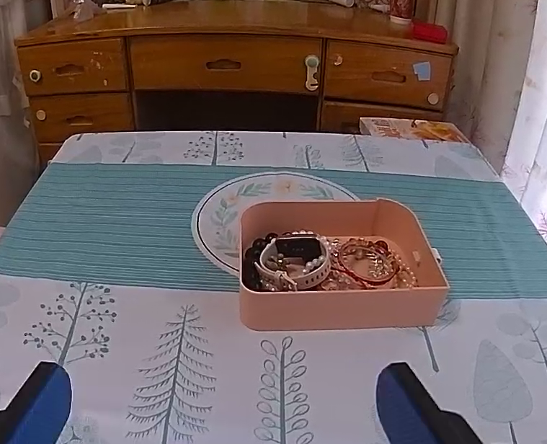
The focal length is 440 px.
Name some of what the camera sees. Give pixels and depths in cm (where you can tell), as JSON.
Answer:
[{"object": "wooden desk", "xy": [237, 60], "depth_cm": 106.6}, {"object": "white-strapped watch", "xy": [295, 262]}, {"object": "pink tray", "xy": [338, 305], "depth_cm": 35.6}, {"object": "round plate-like mat", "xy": [230, 212]}]

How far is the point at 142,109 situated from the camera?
117.4cm

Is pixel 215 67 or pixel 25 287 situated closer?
pixel 25 287

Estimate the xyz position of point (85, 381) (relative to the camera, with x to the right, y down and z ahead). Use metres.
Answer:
(-0.149, 0.128, 0.315)

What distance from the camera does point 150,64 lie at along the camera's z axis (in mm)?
1077

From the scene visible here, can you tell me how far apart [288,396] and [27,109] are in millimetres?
1245

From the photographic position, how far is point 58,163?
0.588 m

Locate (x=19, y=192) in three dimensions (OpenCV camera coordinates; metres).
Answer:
(-0.825, -0.103, 1.274)

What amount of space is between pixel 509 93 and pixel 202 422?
932 millimetres

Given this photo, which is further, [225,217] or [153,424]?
[225,217]

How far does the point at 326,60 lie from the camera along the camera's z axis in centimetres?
105.5

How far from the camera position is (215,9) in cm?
121.8

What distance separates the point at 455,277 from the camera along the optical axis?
435 millimetres

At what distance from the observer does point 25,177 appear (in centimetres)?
128.5

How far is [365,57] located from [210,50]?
0.388 metres

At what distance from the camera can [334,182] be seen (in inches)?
22.33

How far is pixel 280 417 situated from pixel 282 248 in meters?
0.168
